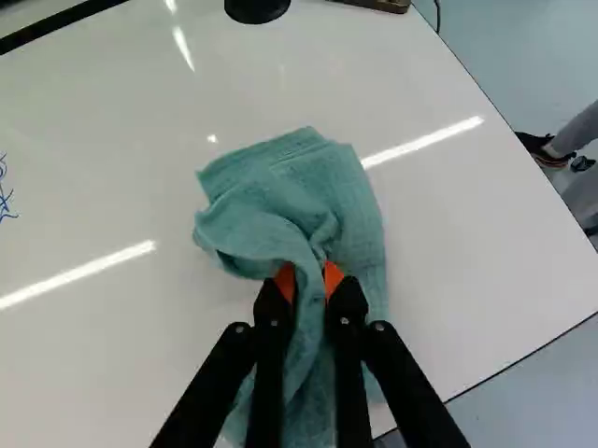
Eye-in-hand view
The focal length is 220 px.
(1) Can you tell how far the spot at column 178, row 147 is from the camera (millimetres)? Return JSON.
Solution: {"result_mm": 246}
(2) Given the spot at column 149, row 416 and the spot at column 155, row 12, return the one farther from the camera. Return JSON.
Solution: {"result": "spot at column 155, row 12"}
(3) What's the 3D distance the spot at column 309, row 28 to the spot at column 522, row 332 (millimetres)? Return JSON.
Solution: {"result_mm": 411}
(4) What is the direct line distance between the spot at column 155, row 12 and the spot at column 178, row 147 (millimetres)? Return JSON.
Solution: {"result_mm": 227}
